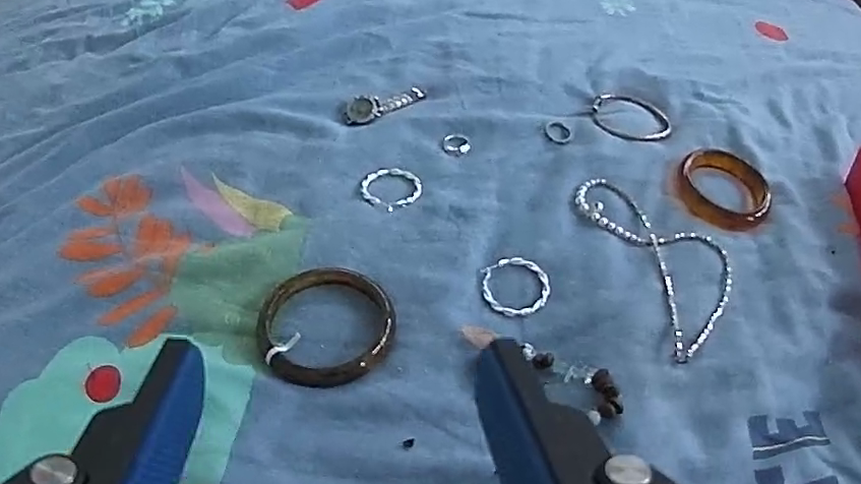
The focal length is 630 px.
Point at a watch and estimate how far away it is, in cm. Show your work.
Pixel: (363, 111)
Edges: (343, 113), (421, 100)
Apparent size = √((421 - 343)² + (113 - 100)²) = 79 px
Physical size ≈ 6.3 cm
Depth = focal length × physical size / apparent size = 630 × 6.3 / 79 = 50.2 cm
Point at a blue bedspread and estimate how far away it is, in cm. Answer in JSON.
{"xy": [126, 147], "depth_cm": 46.7}
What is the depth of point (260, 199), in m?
0.418
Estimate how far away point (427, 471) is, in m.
0.270
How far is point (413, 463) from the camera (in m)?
0.274
